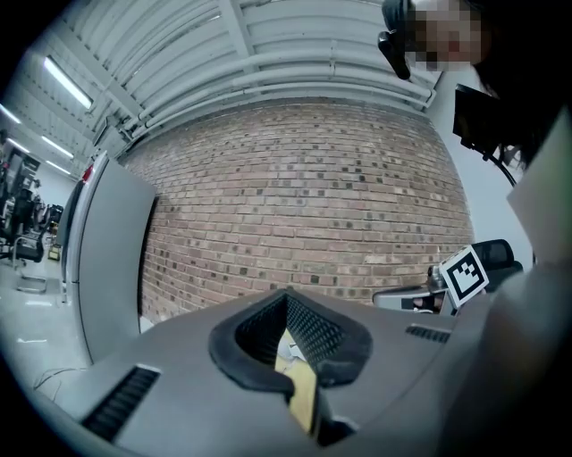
Which is closer: the spot at x=222, y=119, the spot at x=269, y=211?
spot at x=269, y=211

Which is closer: the spot at x=350, y=182, the spot at x=231, y=107?
spot at x=350, y=182

Which is closer: the spot at x=325, y=323, the spot at x=242, y=198?
spot at x=325, y=323

How far are the spot at x=222, y=119 and the spot at x=307, y=176 from each other (centimetres)? Digits only.
117.0

